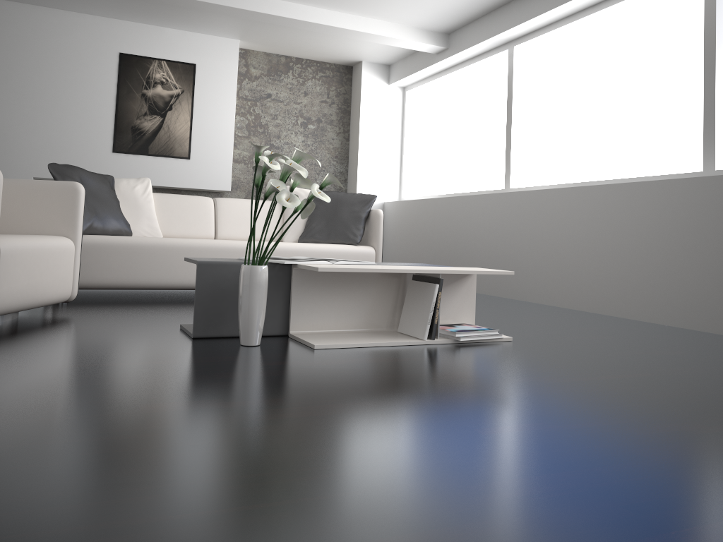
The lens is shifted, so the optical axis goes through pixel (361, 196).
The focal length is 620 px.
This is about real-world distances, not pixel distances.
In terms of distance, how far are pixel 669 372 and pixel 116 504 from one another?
1976 mm

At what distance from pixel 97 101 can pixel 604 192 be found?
4702mm

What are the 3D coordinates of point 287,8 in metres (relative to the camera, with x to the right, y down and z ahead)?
(-0.66, -1.66, 5.51)

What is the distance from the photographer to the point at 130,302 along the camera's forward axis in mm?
3657

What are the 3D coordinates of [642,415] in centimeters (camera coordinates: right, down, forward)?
(74, 58, 165)

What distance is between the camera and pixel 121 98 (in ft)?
20.2

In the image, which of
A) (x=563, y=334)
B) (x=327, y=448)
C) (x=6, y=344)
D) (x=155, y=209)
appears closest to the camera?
(x=327, y=448)

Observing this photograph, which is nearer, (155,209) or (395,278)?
(395,278)

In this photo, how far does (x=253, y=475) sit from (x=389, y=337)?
1570 millimetres

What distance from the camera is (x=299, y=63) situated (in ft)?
23.7

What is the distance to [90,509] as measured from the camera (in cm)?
96

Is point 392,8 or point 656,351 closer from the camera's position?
point 656,351

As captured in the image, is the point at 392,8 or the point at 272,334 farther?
the point at 392,8

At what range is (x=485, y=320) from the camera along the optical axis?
3.53m

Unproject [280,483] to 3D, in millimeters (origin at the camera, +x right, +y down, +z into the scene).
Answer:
(-142, 505, 1094)

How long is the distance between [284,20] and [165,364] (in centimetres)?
415

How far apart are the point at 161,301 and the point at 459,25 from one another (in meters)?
3.79

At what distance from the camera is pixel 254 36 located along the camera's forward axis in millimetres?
6522

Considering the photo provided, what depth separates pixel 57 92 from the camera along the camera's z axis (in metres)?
5.93

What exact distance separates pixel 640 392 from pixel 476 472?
979mm

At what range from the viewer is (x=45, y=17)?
592 cm

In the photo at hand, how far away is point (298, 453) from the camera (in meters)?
1.25

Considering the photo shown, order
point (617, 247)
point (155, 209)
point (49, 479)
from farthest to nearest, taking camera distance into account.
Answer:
1. point (155, 209)
2. point (617, 247)
3. point (49, 479)
